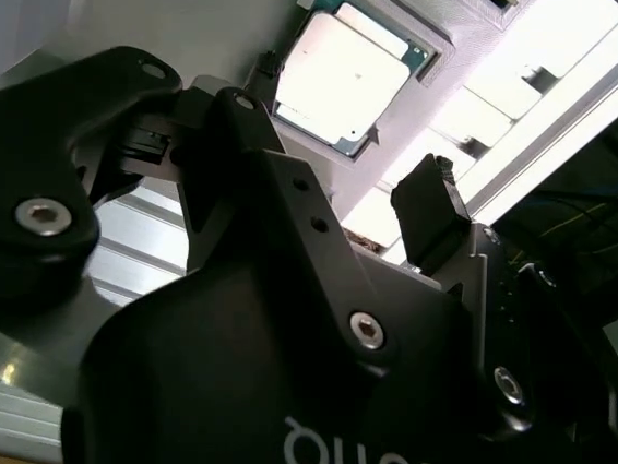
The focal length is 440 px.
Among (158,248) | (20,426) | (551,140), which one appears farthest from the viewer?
(20,426)

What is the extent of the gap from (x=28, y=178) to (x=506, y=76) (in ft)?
0.597

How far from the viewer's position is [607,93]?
181 mm

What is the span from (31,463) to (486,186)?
1.030 m

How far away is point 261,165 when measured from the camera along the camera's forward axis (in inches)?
3.62

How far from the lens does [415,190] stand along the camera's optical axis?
0.505ft

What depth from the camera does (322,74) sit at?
6.55 inches

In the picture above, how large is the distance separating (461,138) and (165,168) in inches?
5.75

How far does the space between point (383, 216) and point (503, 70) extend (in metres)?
0.094

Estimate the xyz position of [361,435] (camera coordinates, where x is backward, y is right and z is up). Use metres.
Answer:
(-0.064, 0.008, -0.030)

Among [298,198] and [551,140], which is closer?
[298,198]

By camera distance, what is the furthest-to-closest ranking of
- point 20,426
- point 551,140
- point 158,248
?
point 20,426, point 158,248, point 551,140

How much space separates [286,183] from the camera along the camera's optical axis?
8.9cm

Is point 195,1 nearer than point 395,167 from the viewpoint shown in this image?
Yes

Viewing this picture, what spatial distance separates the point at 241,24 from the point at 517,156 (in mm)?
141

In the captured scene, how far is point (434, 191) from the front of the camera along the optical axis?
145mm

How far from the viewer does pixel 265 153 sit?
0.312ft

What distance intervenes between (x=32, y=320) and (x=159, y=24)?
13.6 cm

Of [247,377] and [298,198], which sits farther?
[298,198]

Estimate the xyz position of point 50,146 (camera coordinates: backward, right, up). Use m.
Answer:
(-0.072, -0.043, 0.014)

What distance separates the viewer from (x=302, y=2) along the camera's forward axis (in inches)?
5.85

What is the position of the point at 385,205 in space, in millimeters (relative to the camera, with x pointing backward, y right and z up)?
(-233, 41, 14)

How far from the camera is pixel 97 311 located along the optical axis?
6.7cm
